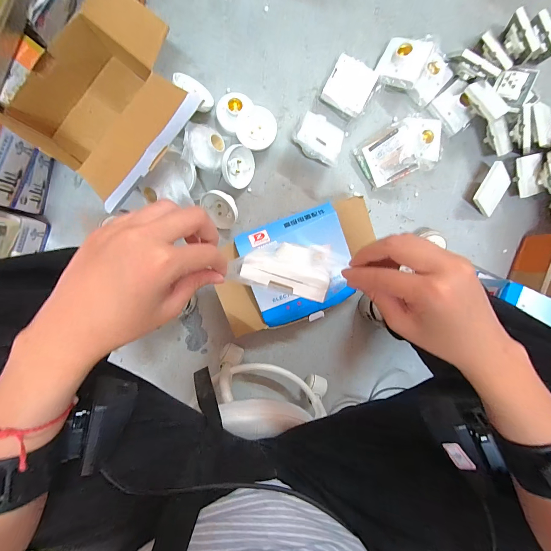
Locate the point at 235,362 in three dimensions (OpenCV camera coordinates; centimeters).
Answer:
(-8.0, 17.4, 54.3)

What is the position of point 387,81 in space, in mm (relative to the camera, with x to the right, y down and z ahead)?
(221, -382, 533)

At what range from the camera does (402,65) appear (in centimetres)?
52.4

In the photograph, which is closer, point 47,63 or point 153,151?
point 153,151

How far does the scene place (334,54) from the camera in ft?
1.798

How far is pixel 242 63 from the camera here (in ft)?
1.785

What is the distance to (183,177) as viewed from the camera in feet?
1.645

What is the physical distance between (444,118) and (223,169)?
1.540ft

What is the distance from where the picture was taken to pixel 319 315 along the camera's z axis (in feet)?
1.663

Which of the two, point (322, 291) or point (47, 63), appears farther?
point (47, 63)

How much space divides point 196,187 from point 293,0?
41.9 cm

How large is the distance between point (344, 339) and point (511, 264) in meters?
0.433

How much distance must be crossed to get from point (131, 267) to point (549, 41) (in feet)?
2.719

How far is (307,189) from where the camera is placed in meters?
0.571

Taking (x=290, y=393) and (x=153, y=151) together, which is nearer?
(x=153, y=151)

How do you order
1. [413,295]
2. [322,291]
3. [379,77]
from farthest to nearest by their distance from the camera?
[379,77] → [322,291] → [413,295]

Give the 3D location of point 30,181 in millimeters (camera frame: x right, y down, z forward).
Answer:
(-437, -167, 482)

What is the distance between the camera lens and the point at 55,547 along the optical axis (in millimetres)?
237

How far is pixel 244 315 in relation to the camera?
19.02 inches

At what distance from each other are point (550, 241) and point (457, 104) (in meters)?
0.346

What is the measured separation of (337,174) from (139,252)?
0.517 meters

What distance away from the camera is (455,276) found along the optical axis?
16.2 centimetres

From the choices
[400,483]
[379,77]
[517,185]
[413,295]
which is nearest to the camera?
[413,295]
